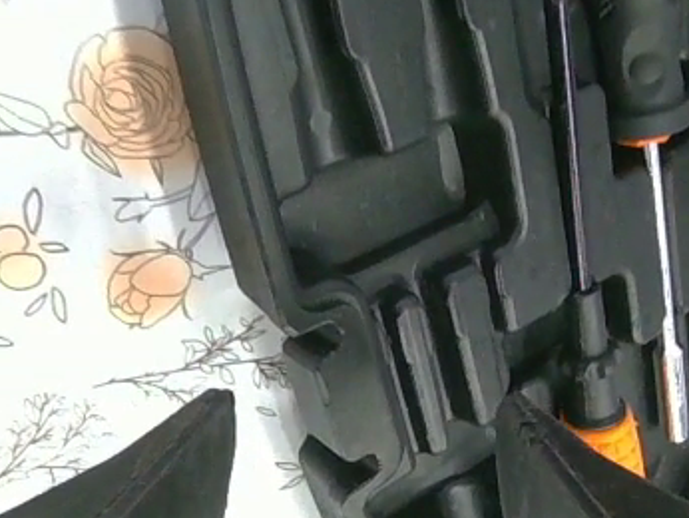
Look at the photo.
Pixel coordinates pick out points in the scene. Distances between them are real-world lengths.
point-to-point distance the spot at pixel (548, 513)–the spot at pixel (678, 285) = 143 mm
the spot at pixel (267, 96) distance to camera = 151 mm
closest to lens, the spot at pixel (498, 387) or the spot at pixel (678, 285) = The spot at pixel (498, 387)
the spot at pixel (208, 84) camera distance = 143 mm
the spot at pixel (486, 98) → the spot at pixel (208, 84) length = 64 mm
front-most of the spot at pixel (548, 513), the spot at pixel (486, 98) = The spot at pixel (548, 513)
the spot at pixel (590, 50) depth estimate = 189 mm
